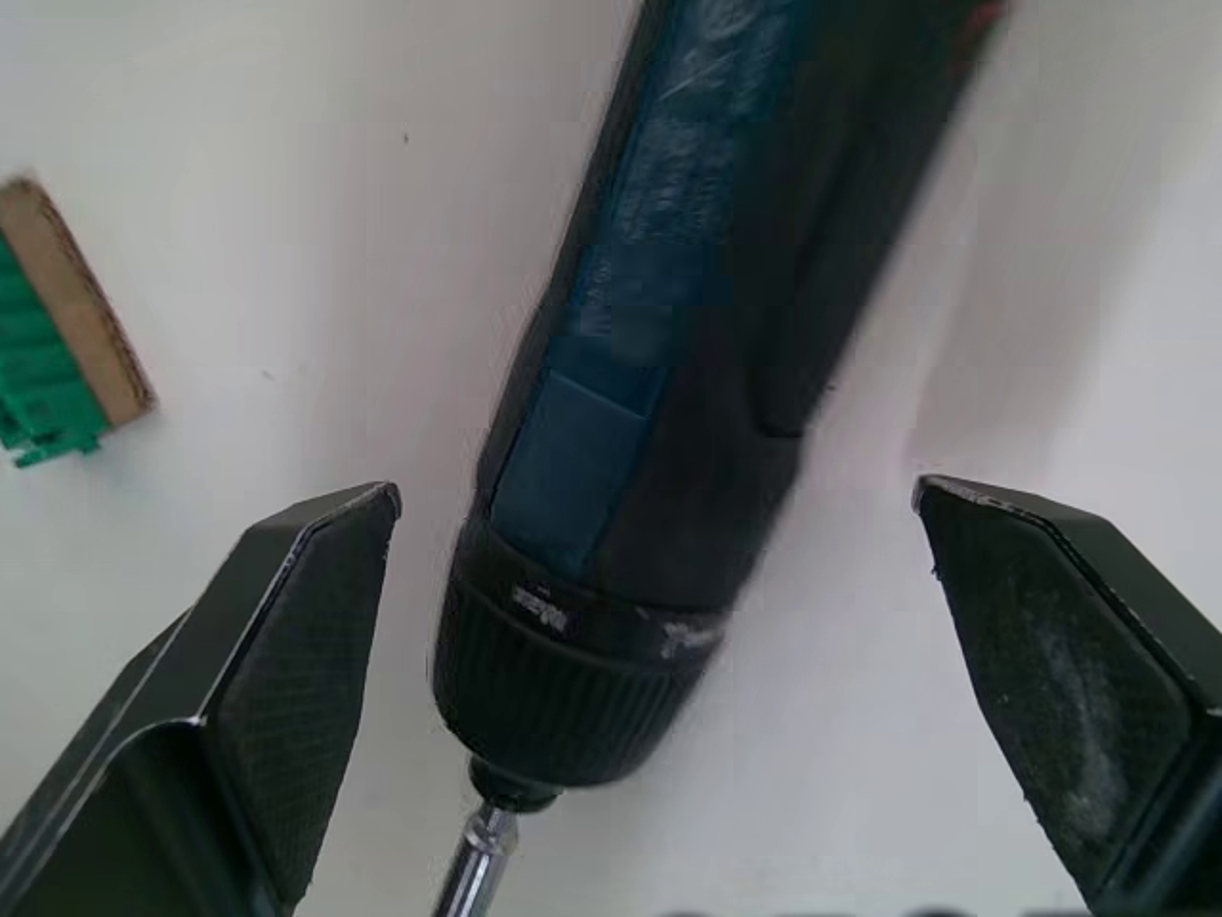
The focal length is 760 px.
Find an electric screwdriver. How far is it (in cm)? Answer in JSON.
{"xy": [774, 125], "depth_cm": 7.7}
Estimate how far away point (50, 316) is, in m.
0.151
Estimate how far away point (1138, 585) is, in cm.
6.7
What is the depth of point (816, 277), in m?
0.083
